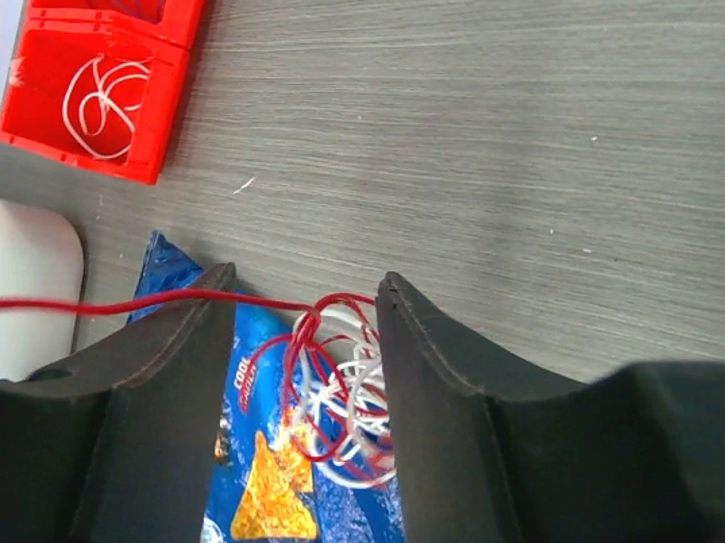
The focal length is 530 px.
Looking at this frame, how far are the fingertips from the blue chip bag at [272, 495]? -> 10.7 inches
